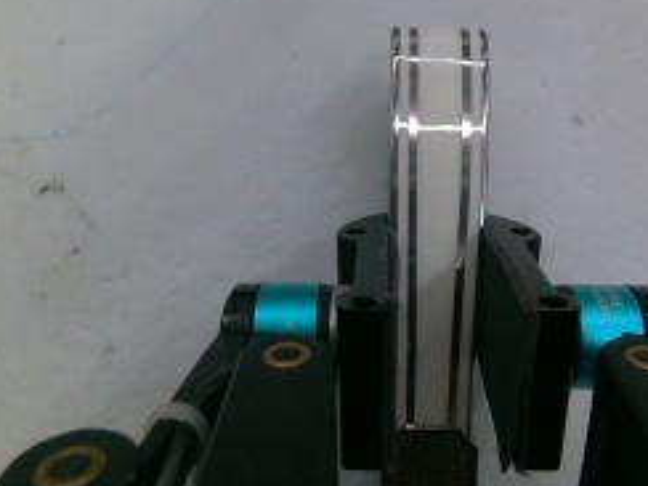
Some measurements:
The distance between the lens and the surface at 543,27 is 124 mm.
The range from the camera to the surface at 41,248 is 121 mm.
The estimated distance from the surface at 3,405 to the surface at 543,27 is 135 mm.
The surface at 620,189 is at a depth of 116 mm.
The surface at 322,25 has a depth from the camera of 127 mm.
